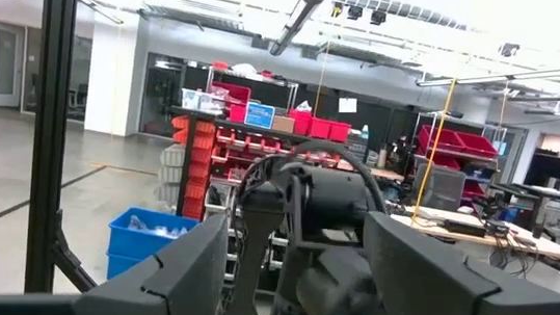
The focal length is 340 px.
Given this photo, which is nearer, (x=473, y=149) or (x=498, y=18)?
(x=498, y=18)

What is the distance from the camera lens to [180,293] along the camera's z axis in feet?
0.20

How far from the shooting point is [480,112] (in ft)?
17.79

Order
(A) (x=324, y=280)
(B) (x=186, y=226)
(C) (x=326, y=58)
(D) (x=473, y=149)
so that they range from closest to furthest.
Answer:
(A) (x=324, y=280) < (B) (x=186, y=226) < (D) (x=473, y=149) < (C) (x=326, y=58)

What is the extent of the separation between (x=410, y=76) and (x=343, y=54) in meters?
1.08

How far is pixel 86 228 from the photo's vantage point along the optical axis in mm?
2726

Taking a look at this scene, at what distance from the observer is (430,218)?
8.373 feet

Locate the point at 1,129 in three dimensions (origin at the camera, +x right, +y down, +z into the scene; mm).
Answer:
(-4247, -429, 4868)

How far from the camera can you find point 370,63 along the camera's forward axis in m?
5.24

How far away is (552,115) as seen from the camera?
520.4 centimetres

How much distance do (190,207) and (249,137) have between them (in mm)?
765

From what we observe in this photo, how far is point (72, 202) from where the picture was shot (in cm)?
316.5

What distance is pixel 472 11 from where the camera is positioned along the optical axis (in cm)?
394.9

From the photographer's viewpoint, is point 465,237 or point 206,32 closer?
point 465,237

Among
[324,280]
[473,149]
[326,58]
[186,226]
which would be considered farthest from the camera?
[326,58]

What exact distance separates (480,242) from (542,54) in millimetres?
3536

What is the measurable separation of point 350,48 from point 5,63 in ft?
17.79

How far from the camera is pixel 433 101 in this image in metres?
5.28

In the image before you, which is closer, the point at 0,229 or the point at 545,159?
the point at 0,229

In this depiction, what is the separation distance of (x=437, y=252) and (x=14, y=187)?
4.09 meters

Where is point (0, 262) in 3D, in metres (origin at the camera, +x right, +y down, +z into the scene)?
(-1.812, 0.680, 2.042)

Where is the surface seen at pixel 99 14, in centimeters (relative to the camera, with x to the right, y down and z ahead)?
(-282.2, -223.4, 512.4)

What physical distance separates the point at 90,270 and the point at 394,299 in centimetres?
256.4
